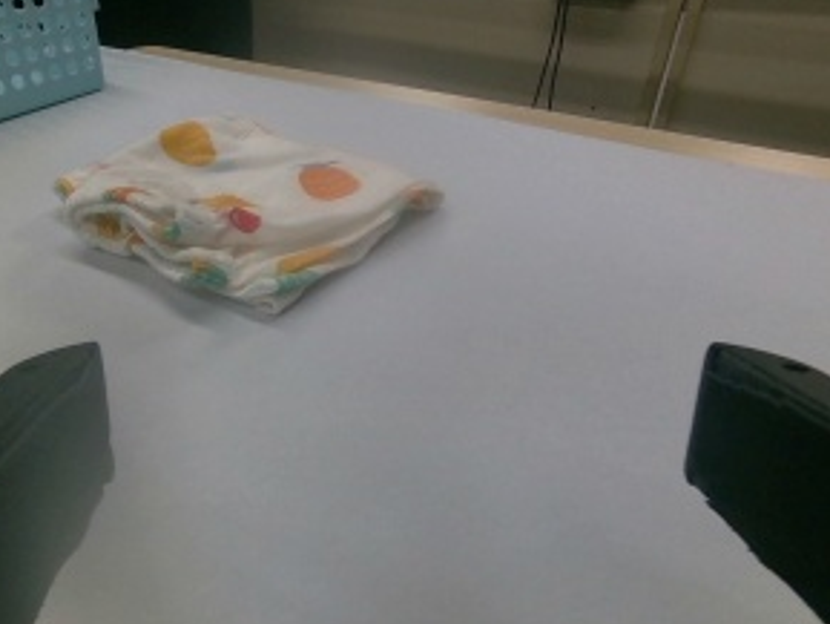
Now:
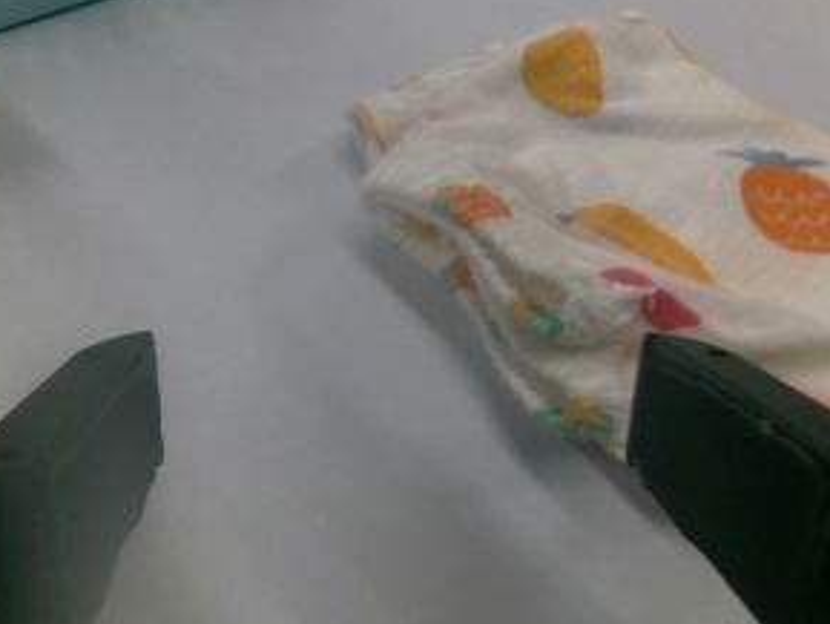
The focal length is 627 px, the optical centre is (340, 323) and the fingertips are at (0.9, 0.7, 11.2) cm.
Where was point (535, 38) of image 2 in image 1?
[166, 127]
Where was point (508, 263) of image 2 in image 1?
[147, 210]
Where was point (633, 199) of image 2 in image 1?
[235, 192]
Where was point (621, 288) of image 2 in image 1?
[216, 210]
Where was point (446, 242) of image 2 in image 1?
[123, 227]
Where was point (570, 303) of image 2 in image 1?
[179, 210]
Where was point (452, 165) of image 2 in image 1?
[115, 182]
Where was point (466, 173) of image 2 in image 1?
[124, 184]
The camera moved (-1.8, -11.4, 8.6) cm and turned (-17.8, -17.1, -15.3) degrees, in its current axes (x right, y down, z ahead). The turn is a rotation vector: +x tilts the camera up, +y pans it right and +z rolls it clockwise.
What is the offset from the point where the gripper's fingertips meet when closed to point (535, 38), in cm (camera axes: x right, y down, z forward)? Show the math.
In image 1: (166, 127)
Lens distortion: small
Corrected for the turn = (166, 127) rotated by (17.8, 17.1, 15.3) degrees = (438, -129)
Shift in y = -129 - 38 = -167 px
Pixels from centre = -129 - 323 = -452 px
Depth = (focal length · move down - pixels from centre · move ahead) / shift = (627 · (-11.4) - (-452) · 8.6) / (-167) = (-7147.8 - (-3887.2)) / (-167) = -3260.6 / (-167) = 19.5 cm
Right of the camera = (x - centre x) · depth / focal length = (535 - 340) · 19.5 / 627 = 6.1 cm
Down from the camera = (y - centre y) · depth / focal length = (38 - 323) · 19.5 / 627 = -8.9 cm
From the fingertips = (right, down, depth) - fingertips = (6.1, -8.9, 19.5) - (0.9, 0.7, 11.2) = (5.2, -9.6, 8.3) cm
Between the fingers? no
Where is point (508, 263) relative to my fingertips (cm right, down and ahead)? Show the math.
In image 1: (147, 210)
Lens distortion: small
Corrected for the turn = (147, 210) rotated by (17.8, 17.1, 15.3) degrees = (395, -28)
Shift in y = -28 - 263 = -291 px
Pixels from centre = -28 - 323 = -351 px
Depth = (focal length · move down - pixels from centre · move ahead) / shift = (627 · (-11.4) - (-351) · 8.6) / (-291) = (-7147.8 - (-3018.6)) / (-291) = -4129.2 / (-291) = 14.2 cm
Right of the camera = (x - centre x) · depth / focal length = (508 - 340) · 14.2 / 627 = 3.8 cm
Down from the camera = (y - centre y) · depth / focal length = (263 - 323) · 14.2 / 627 = -1.4 cm
From the fingertips = (right, down, depth) - fingertips = (3.8, -1.4, 14.2) - (0.9, 0.7, 11.2) = (2.9, -2.1, 3.0) cm
Between the fingers? no
